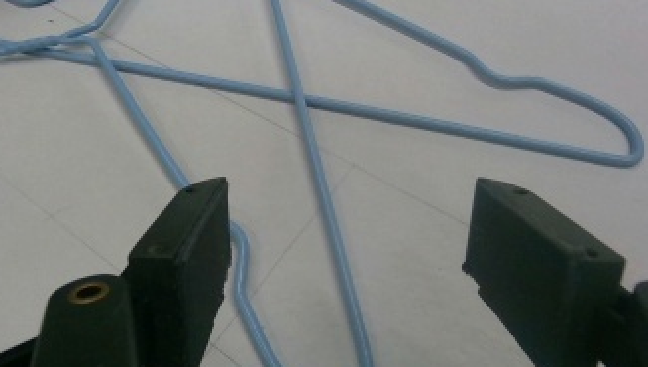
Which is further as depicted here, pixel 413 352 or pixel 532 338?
pixel 413 352

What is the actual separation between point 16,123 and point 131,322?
0.196 meters

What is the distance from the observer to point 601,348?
0.231 ft

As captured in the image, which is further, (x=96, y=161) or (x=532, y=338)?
(x=96, y=161)

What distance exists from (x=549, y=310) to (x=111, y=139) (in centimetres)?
19.0

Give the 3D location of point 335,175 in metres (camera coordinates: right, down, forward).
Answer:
(0.005, -0.003, 0.187)

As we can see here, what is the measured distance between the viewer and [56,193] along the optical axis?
183mm

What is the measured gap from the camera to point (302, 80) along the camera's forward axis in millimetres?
218

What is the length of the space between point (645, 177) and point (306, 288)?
0.150 meters

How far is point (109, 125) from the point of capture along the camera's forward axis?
0.665ft

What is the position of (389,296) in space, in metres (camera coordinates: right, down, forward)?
(0.024, 0.041, 0.158)

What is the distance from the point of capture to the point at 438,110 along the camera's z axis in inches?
8.12

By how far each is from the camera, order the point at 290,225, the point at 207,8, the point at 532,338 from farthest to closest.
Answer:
1. the point at 207,8
2. the point at 290,225
3. the point at 532,338

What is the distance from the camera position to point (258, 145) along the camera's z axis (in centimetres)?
19.6

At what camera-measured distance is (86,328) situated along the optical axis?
5.7cm

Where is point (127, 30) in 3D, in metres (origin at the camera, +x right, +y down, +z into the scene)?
(-0.111, -0.086, 0.240)

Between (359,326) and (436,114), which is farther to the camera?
(436,114)

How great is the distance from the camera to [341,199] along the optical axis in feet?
0.592

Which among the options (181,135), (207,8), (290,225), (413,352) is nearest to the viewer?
(413,352)

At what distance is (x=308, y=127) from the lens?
199 millimetres

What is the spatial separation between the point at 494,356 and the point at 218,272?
106 millimetres

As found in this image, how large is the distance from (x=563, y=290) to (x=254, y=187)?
0.133 meters

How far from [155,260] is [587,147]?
0.634 ft
